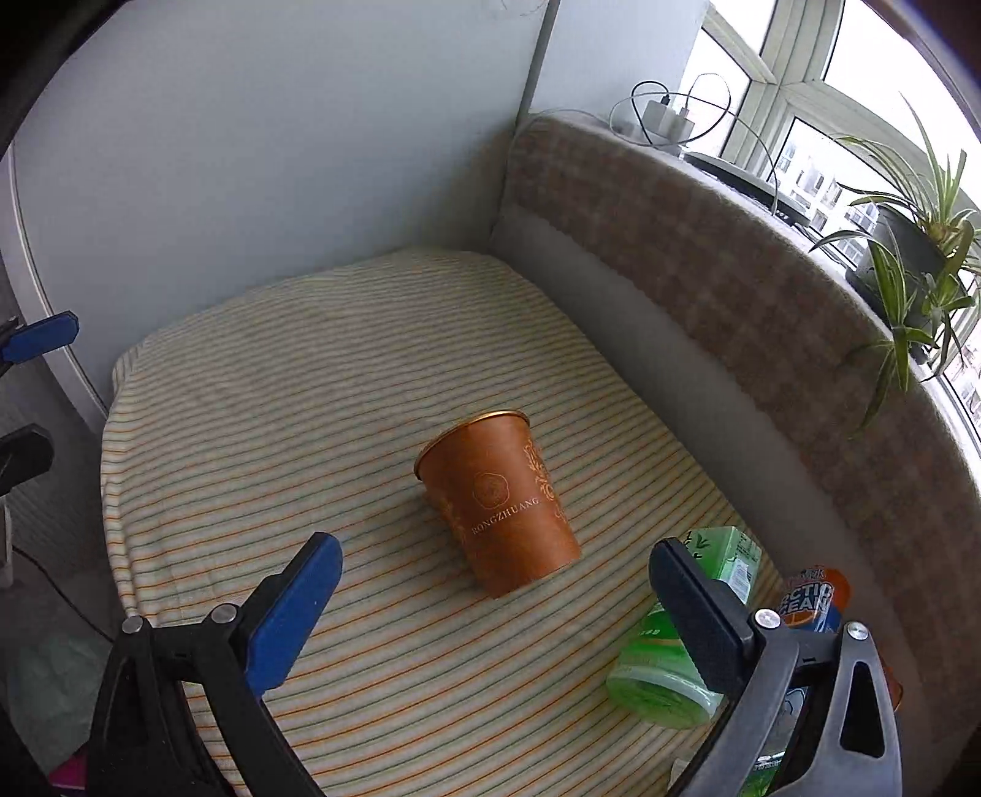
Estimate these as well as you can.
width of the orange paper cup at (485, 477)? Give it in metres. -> around 0.056 metres
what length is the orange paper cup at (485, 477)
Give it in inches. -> around 3.3 inches
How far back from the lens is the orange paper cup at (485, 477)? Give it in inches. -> around 7.0 inches
